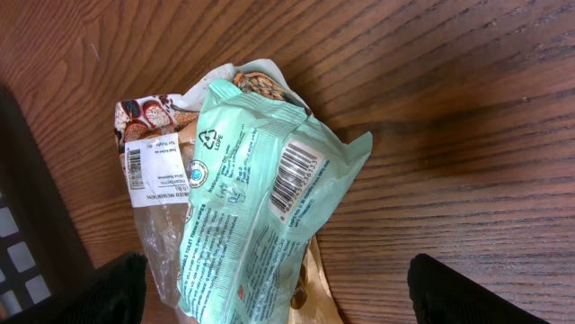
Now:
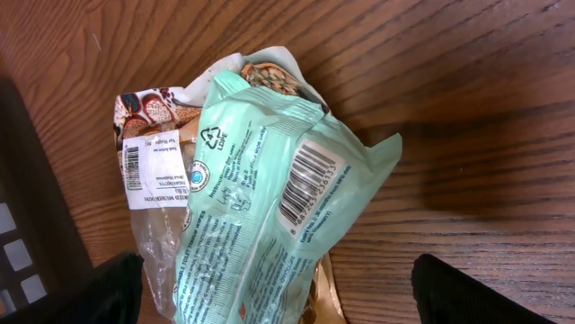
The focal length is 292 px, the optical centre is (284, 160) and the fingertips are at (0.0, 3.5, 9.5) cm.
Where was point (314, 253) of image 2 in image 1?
[301, 236]
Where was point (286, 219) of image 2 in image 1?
[276, 208]
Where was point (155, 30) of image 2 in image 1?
[152, 40]
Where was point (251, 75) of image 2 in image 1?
[242, 82]
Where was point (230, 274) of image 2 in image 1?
[229, 260]
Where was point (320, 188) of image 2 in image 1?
[304, 180]
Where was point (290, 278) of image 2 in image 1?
[281, 258]
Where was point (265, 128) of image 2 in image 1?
[256, 129]
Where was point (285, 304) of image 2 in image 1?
[278, 282]
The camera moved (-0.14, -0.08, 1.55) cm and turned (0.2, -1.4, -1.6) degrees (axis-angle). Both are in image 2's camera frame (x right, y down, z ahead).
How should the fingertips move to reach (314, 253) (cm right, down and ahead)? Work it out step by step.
Same point in image 1: (301, 236)
Lens distortion: small
Corrected for the turn = (301, 236) rotated by (-0.2, 1.4, 1.6) degrees = (306, 238)
Parallax in y = 238 - 253 = -15 px
Pixels from centre = 238 - 160 = 78 px
Depth = (focal length * move down - pixels from centre * move ahead) / parallax = (292 * (-0.08) - 78 * 1.55) / (-15) = (-23.36 - 120.9) / (-15) = -144.26 / (-15) = 9.6 cm
Right of the camera = (x - centre x) * depth / focal length = (314 - 284) * 9.6 / 292 = 1.0 cm
Down from the camera = (y - centre y) * depth / focal length = (253 - 160) * 9.6 / 292 = 3.1 cm
From the fingertips = (right, down, depth) - fingertips = (1.0, 3.1, 9.6) - (0.0, 3.5, 9.5) = (1.0, -0.4, 0.1) cm
Between the fingers? yes
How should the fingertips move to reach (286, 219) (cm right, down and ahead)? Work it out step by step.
Same point in image 1: (276, 208)
Lens distortion: small
Corrected for the turn = (276, 208) rotated by (-0.2, 1.4, 1.6) degrees = (282, 209)
Parallax in y = 209 - 219 = -10 px
Pixels from centre = 209 - 160 = 49 px
Depth = (focal length * move down - pixels from centre * move ahead) / parallax = (292 * (-0.08) - 49 * 1.55) / (-10) = (-23.36 - 75.95) / (-10) = -99.31 / (-10) = 9.9 cm
Right of the camera = (x - centre x) * depth / focal length = (286 - 284) * 9.9 / 292 = 0.1 cm
Down from the camera = (y - centre y) * depth / focal length = (219 - 160) * 9.9 / 292 = 2.0 cm
From the fingertips = (right, down, depth) - fingertips = (0.1, 2.0, 9.9) - (0.0, 3.5, 9.5) = (0.1, -1.5, 0.4) cm
Between the fingers? maybe
